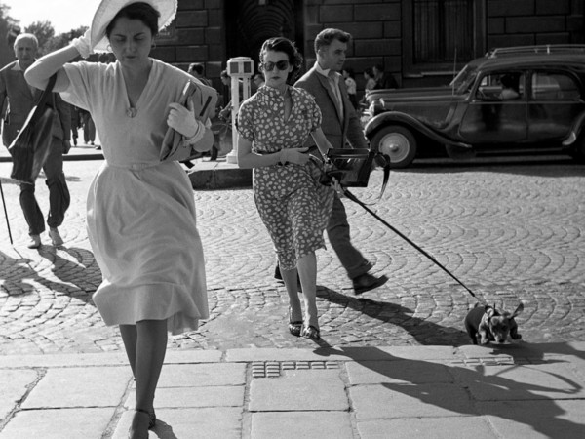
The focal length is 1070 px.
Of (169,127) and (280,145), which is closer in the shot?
(169,127)

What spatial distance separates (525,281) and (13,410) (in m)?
3.80

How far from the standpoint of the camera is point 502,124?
15312 mm

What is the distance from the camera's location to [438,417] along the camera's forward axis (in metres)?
4.12

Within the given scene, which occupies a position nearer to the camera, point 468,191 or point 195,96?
point 195,96

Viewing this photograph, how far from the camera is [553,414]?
4129 mm

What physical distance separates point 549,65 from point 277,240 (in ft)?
33.9

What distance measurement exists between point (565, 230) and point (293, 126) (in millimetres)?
4179

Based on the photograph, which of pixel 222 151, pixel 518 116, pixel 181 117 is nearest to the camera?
pixel 181 117

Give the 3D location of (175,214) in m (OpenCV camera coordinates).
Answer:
(-0.44, -0.02, 4.00)

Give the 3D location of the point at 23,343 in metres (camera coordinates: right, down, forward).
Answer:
(-1.39, 0.64, 5.54)

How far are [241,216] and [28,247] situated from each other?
8.07 ft

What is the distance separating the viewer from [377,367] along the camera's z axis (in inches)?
191

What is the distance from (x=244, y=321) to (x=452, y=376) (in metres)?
1.62

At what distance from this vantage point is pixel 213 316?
20.1 feet

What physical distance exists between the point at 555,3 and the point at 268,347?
19321mm

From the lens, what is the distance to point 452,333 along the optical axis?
573 centimetres

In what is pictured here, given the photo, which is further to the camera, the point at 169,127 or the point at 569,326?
the point at 569,326

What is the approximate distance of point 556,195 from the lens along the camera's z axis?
1171 cm

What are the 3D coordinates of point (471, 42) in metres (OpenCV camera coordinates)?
(3.90, -3.86, 23.44)

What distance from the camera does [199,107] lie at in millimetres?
3957

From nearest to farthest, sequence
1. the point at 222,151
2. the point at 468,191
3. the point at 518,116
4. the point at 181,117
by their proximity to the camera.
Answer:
the point at 181,117, the point at 468,191, the point at 518,116, the point at 222,151

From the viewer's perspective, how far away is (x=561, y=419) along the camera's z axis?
4066 mm
